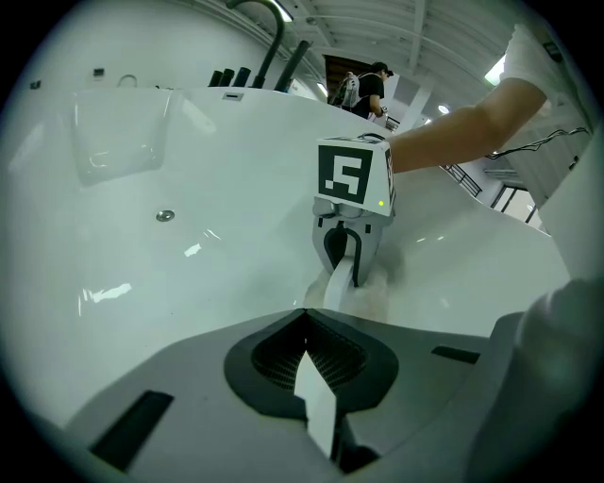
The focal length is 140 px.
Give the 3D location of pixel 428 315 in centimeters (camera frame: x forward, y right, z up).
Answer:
(25.5, 30.2, -18.2)

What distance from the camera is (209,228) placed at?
0.41m

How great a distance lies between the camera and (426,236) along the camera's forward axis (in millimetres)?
241

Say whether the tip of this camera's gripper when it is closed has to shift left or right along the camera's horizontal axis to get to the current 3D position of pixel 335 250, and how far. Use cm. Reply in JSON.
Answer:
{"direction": "right", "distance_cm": 4.2}

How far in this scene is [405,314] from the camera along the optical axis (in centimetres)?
27.2

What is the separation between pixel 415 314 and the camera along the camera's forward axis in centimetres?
26.5

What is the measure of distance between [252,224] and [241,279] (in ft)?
0.49

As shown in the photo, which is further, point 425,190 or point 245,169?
point 245,169

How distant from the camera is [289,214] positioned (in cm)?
33.0

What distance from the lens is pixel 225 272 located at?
0.34 metres

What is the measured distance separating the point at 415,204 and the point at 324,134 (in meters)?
0.23

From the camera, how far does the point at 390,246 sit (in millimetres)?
268

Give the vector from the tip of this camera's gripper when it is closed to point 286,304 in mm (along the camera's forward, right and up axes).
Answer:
(213, -49, -100)

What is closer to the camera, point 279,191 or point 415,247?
point 415,247

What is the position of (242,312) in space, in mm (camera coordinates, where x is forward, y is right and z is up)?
(307, -148, -175)

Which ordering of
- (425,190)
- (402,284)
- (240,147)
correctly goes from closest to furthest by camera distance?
(425,190), (402,284), (240,147)

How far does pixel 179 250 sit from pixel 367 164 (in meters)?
0.48

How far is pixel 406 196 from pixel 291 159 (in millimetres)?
255

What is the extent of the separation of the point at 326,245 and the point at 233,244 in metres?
0.29

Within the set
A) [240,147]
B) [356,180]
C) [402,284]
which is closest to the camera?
[356,180]

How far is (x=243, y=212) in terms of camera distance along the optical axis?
380 mm

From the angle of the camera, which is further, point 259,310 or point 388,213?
point 259,310

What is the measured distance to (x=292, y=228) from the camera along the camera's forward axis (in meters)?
0.34

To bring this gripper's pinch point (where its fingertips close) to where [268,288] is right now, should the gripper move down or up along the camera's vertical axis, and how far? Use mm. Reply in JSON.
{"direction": "down", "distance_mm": 66}

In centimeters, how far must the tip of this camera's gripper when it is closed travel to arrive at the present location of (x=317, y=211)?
11.3

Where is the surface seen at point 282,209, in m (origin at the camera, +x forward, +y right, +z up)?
(0.334, -0.050, 0.072)

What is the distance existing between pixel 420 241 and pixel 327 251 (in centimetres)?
20.8
